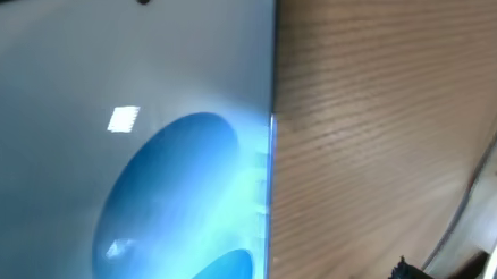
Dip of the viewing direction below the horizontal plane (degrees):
41
